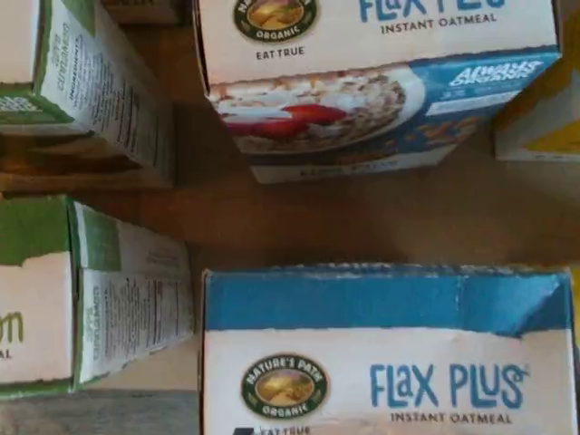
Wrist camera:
Q: What's the z-distance of the surface at (238, 201) from the camera?
Options: 12.1 cm | 6.8 cm | 21.7 cm | 38.9 cm
A: 38.9 cm
Q: Can you tell how far the surface at (332, 309) is from the camera?
Options: 18.5 cm | 10.7 cm
A: 18.5 cm
Q: hey which is further back, the surface at (396, 157) or the surface at (478, 90)
Options: the surface at (478, 90) | the surface at (396, 157)
A: the surface at (396, 157)
Q: What's the distance to the surface at (468, 67) from the camera position?
Options: 10.7 cm | 19.4 cm
A: 19.4 cm
